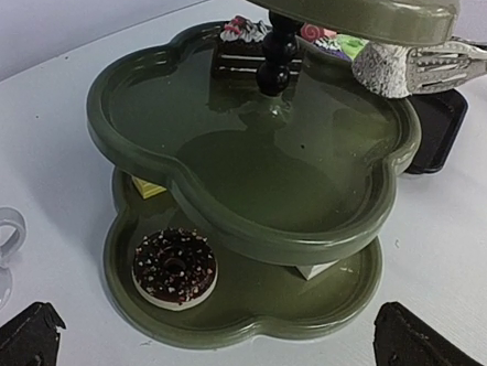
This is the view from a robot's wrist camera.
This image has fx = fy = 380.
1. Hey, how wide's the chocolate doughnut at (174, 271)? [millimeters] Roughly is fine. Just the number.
66
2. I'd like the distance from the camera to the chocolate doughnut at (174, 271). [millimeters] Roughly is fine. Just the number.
277
